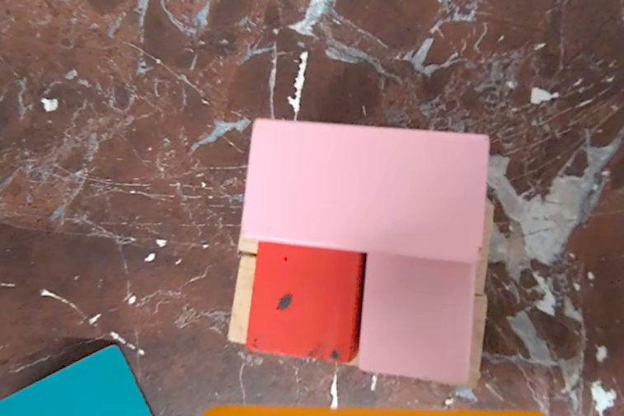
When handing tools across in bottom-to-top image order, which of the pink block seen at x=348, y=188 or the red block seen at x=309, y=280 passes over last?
the pink block

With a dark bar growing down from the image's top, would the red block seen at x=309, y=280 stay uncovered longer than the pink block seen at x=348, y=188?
yes

